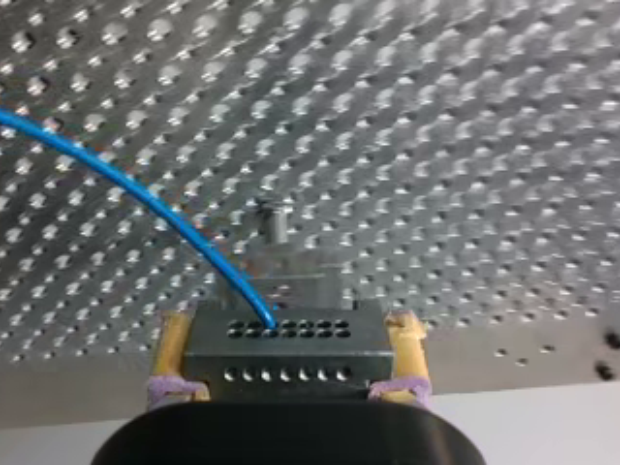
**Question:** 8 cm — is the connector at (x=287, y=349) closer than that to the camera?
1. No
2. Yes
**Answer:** 1. No

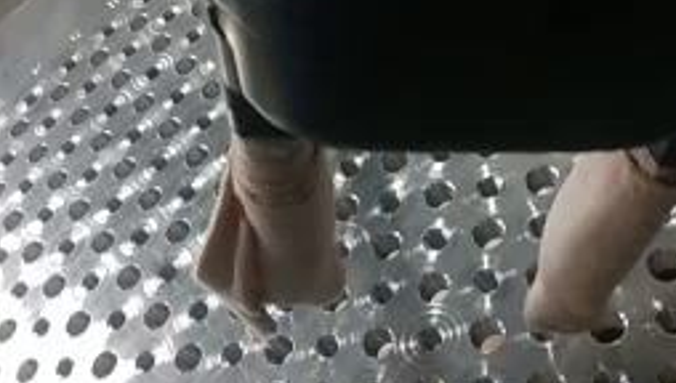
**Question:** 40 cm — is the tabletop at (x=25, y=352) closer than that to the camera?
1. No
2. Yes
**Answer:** 2. Yes

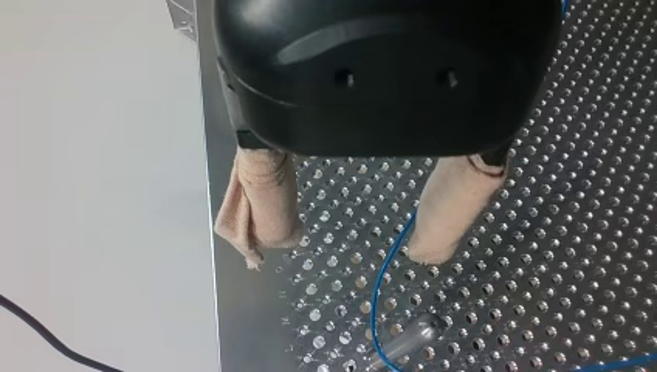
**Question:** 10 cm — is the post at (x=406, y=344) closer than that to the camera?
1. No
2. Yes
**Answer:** 1. No

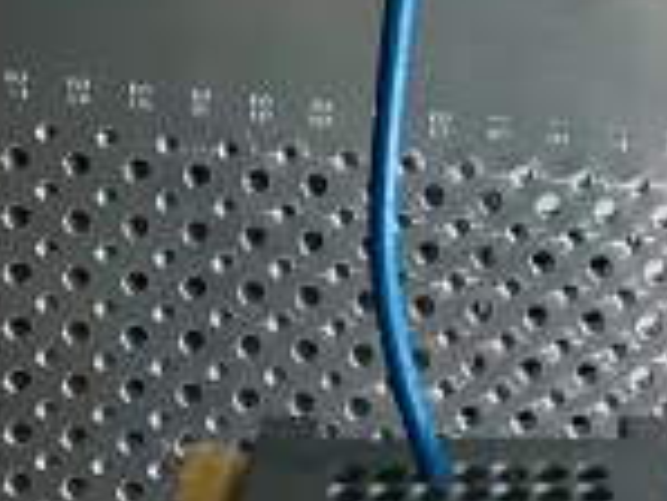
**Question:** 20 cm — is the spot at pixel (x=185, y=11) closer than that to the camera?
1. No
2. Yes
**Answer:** 1. No

